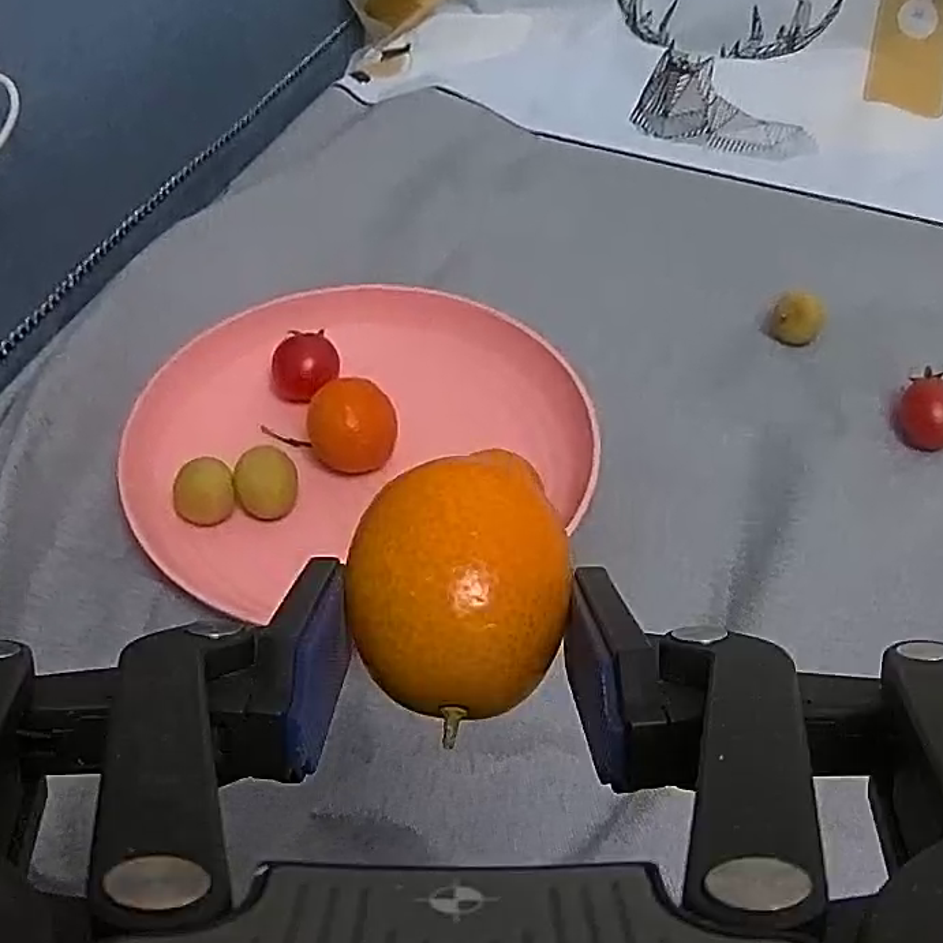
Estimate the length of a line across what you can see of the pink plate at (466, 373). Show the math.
Actual size ≈ 20.1 cm
Edge pixels: (123, 502), (573, 371)
Size in the image = √((573 − 123)² + (502 − 371)²) = 469 px
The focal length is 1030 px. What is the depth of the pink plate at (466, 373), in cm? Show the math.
Distance from the camera = focal length × actual size / size in the image = 1030 × 20.1 / 469 = 44.1 cm
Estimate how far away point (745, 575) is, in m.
0.389
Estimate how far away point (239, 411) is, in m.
0.458
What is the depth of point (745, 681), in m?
0.089
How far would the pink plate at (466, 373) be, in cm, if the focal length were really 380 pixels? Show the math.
Distance from the camera = focal length × actual size / size in the image = 380 × 20.1 / 469 = 16.3 cm
